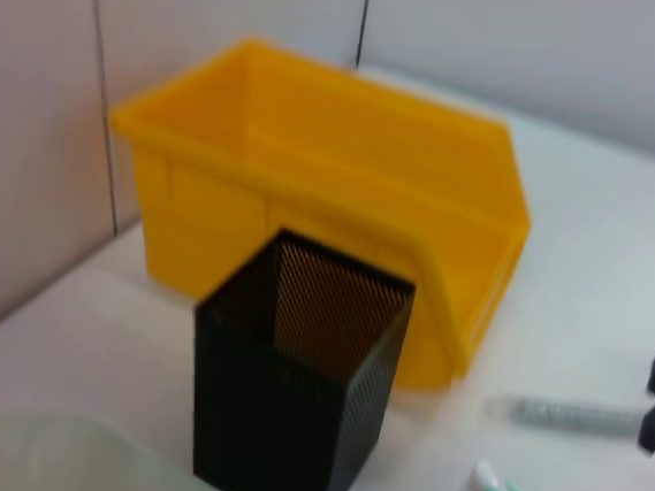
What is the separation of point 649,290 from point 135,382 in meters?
0.37

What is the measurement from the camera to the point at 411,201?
1.538 feet

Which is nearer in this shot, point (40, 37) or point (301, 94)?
point (40, 37)

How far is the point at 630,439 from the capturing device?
404 millimetres

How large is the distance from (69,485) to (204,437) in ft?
0.20

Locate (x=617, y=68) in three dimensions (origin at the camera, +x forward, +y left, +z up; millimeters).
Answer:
(703, -288, 177)

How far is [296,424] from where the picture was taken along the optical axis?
0.29m

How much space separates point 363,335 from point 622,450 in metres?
0.17

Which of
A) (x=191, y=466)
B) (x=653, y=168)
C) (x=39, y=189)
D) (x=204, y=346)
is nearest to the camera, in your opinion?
(x=204, y=346)

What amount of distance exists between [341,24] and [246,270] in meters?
0.47

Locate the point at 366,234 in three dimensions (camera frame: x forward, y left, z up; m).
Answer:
(0.338, -0.019, 0.006)

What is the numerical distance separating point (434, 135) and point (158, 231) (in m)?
0.18

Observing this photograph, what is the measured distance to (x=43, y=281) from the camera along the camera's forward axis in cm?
44.4

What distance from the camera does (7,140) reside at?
37.5cm

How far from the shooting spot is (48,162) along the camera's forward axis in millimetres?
408

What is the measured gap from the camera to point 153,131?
1.205ft

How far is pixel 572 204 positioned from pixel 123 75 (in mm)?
378

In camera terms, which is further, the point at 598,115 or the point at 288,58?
the point at 598,115

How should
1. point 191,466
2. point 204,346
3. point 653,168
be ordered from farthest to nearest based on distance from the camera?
point 653,168, point 191,466, point 204,346

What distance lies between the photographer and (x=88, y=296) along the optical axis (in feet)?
1.45

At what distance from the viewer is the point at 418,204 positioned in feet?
1.53

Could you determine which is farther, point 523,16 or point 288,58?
point 523,16

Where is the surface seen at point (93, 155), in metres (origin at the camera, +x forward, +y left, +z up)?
(0.442, 0.146, 0.056)
